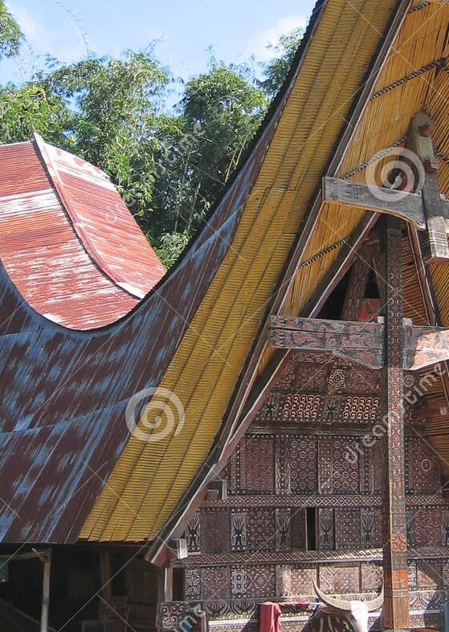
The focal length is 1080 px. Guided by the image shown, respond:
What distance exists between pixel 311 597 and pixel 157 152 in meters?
21.3

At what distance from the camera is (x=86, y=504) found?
950 cm

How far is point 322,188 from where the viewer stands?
29.2ft

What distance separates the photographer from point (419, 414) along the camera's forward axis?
1139 cm

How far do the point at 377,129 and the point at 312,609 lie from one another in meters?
4.64

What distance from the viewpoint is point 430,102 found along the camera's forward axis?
9863 millimetres

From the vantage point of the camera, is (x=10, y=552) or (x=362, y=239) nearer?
(x=362, y=239)

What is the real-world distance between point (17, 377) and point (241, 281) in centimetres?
582

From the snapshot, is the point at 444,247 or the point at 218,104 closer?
the point at 444,247

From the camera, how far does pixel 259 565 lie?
10274 mm

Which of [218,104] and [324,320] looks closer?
[324,320]

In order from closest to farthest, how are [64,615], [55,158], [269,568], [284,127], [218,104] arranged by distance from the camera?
[284,127] < [269,568] < [64,615] < [55,158] < [218,104]

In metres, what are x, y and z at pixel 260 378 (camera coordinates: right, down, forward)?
(0.34, 0.59, 10.11)

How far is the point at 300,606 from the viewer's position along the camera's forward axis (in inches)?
410

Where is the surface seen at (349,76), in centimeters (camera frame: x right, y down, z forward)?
(99, -189, 849)

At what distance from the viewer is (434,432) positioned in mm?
11417

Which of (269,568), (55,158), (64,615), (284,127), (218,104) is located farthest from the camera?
(218,104)

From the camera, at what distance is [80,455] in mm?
10518

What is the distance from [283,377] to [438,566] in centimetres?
275

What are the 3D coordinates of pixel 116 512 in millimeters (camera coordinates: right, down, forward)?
(-936, 1718, 9488)

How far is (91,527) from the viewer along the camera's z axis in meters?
9.44

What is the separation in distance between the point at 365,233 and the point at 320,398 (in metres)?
1.82

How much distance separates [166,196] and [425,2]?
2184 centimetres
